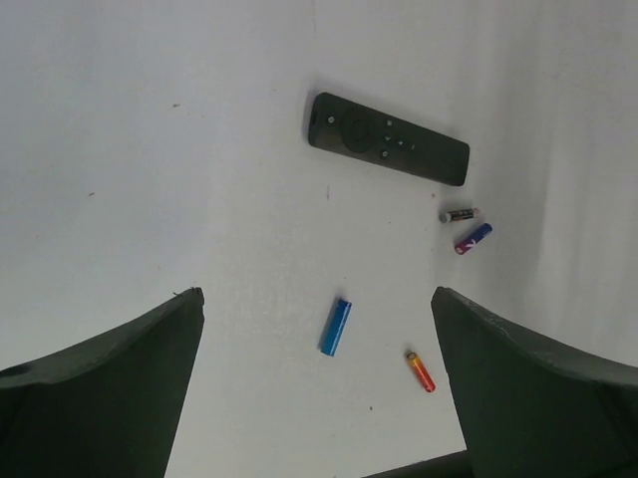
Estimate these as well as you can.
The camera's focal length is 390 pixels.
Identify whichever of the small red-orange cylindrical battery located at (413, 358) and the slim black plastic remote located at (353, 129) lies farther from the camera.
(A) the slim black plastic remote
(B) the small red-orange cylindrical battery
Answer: (B) the small red-orange cylindrical battery
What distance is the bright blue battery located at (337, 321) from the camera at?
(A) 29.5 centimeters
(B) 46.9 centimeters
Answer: (A) 29.5 centimeters
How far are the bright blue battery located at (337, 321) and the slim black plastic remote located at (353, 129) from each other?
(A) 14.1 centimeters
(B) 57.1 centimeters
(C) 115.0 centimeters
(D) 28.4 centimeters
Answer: (A) 14.1 centimeters
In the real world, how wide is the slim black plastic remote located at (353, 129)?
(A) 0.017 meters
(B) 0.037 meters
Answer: (B) 0.037 meters
